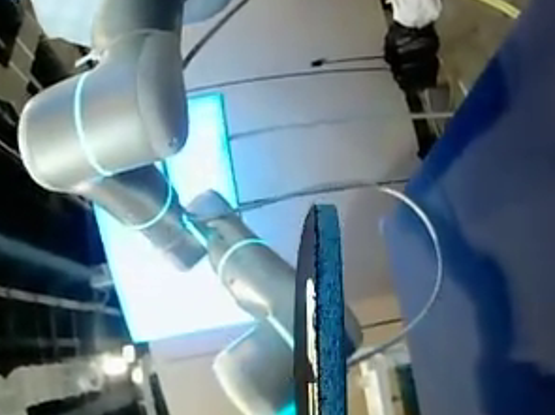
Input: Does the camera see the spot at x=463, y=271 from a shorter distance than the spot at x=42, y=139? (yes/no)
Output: No
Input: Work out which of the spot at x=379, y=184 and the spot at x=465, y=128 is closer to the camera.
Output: The spot at x=465, y=128
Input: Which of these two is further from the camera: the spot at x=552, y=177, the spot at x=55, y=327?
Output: The spot at x=55, y=327
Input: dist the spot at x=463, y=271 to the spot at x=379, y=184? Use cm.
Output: 171.6 cm
